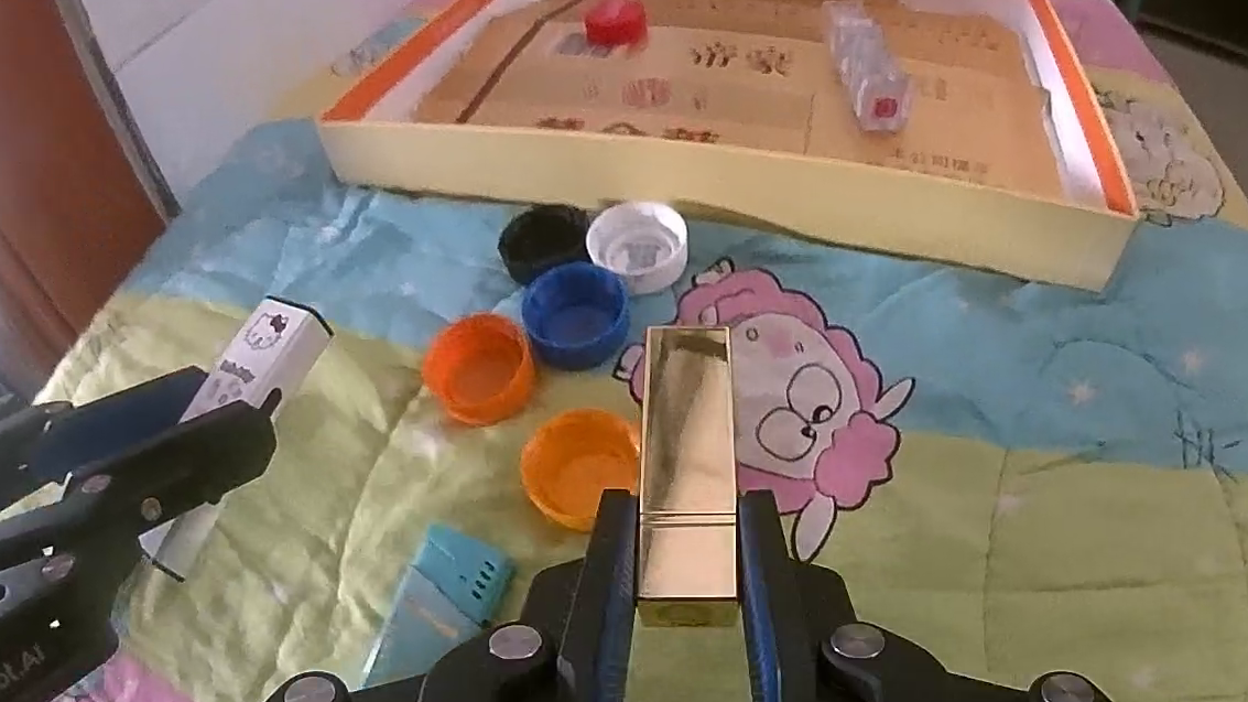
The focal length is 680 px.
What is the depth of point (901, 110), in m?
0.250
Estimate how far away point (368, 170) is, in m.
0.242
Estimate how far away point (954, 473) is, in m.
0.161
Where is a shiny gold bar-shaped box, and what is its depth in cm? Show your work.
Position in the image: (690, 402)
Opposite edges: (641, 476), (735, 476)
Apparent size = 735 - 641 = 94 px
True size ≈ 1.6 cm
Distance = focal length * true size / apparent size = 680 * 1.6 / 94 = 11.6 cm
